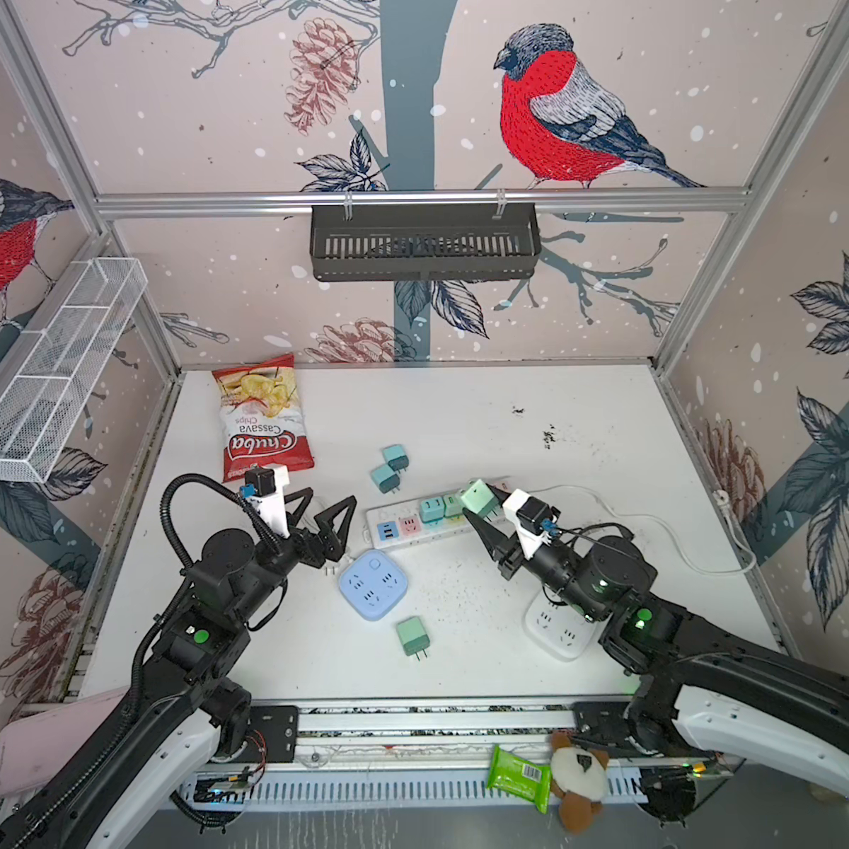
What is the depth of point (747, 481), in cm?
97.4
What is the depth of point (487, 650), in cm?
82.6
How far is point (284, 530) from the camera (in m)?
0.658
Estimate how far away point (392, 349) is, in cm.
124.6
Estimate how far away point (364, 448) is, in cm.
107.5
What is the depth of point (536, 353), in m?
1.265
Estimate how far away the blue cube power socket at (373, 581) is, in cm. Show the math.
Real span ≈ 10.3 cm
Opposite edges: (351, 603), (395, 559)
Span in the image = √((395 - 351)² + (603 - 559)²) = 62 px
Focal length ≈ 510 px
Distance from the camera = focal length · real span / span in the image = 510 · 10.3 / 62 = 84.7 cm
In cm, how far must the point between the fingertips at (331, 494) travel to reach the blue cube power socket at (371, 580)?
21.9
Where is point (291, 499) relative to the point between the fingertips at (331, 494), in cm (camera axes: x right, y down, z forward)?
-5.9, 0.7, 0.1
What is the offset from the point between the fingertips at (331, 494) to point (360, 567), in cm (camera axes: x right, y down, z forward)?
3.4, 15.0, 14.2
